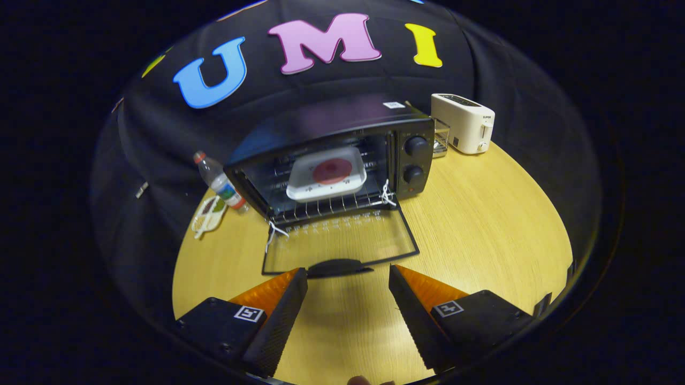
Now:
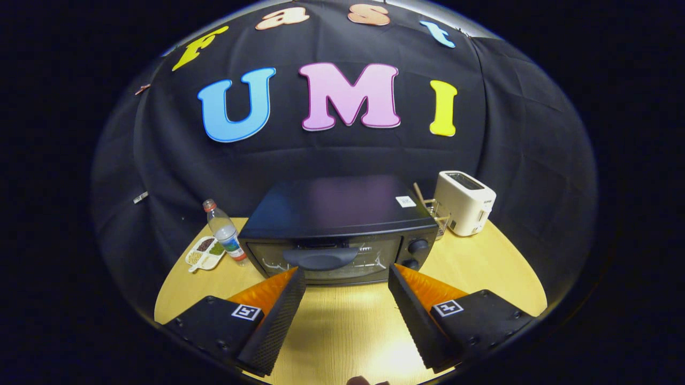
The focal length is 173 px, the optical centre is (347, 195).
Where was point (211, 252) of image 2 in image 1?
[214, 211]
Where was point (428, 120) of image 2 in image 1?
[410, 53]
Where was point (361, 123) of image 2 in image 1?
[341, 59]
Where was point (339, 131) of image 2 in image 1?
[320, 70]
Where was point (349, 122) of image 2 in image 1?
[328, 60]
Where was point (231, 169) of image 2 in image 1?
[220, 130]
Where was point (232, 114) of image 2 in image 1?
[210, 81]
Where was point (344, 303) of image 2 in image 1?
[350, 231]
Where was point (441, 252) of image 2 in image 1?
[448, 168]
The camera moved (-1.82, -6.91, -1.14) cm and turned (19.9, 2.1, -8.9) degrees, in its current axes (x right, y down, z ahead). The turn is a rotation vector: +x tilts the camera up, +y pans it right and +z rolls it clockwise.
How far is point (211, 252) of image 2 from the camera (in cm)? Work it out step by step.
Match in image 1: (214, 211)
Lens distortion: too large to triangulate
Depth by eye ≈ 35.6 cm
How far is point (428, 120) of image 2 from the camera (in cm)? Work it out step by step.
Match in image 1: (410, 53)
Lens distortion: too large to triangulate
Depth by eye ≈ 58.7 cm
